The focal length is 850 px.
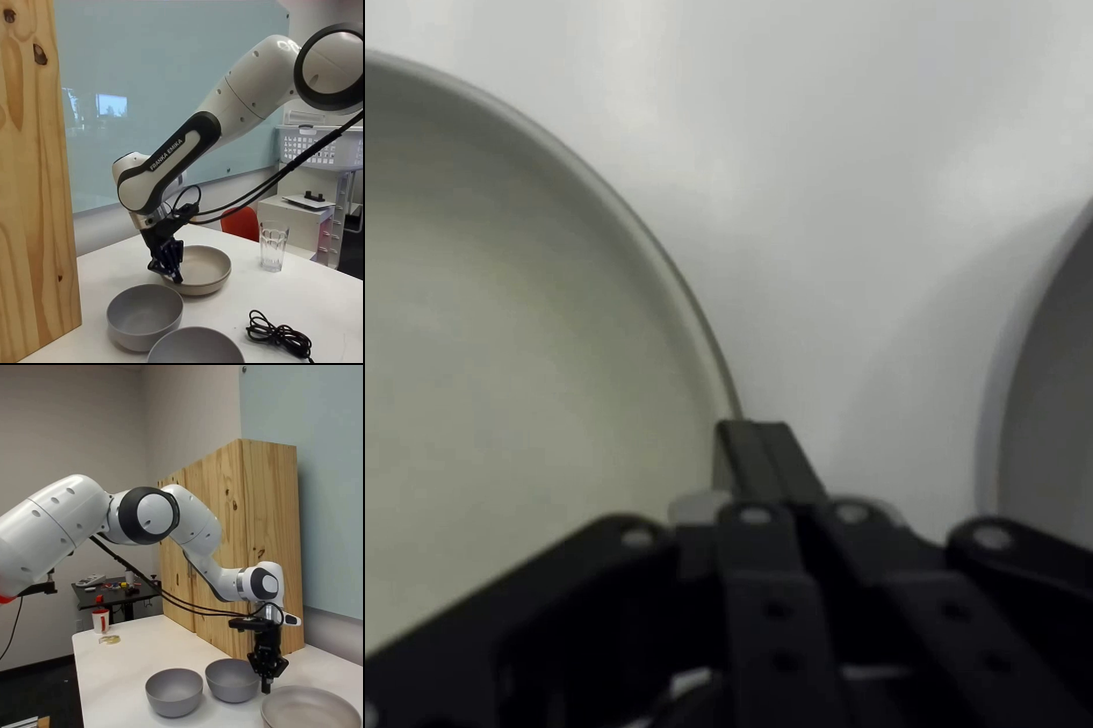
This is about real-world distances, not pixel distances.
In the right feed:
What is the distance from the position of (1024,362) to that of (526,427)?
0.12 m

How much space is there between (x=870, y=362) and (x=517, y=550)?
0.11 metres

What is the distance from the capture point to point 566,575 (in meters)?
0.11

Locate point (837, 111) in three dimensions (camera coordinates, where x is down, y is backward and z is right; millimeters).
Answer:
(-68, -237, 28)

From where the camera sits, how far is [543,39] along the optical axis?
0.791 ft

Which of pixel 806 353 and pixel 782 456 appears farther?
pixel 806 353

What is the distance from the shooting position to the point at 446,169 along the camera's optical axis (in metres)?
0.20

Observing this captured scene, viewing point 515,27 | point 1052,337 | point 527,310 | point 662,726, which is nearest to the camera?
point 662,726

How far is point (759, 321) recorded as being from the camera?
237mm

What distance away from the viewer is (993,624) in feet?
0.33

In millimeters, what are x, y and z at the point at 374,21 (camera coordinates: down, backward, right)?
(-102, -243, -105)

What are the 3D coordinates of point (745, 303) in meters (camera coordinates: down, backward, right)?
(-0.017, -0.237, 0.004)

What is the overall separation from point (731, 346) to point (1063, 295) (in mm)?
84

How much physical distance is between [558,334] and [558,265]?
1.8cm

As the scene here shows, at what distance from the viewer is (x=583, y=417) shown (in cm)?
21.8

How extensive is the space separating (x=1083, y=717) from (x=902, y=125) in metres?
0.18

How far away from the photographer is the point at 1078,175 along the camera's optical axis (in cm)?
23.5

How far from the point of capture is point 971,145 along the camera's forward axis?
23.6cm

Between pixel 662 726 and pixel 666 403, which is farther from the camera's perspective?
pixel 666 403

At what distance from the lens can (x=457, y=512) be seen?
0.22 m

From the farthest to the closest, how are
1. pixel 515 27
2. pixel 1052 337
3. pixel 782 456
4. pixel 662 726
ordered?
pixel 515 27, pixel 1052 337, pixel 782 456, pixel 662 726

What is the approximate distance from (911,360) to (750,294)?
46 millimetres

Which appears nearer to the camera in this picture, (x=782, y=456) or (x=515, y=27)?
(x=782, y=456)
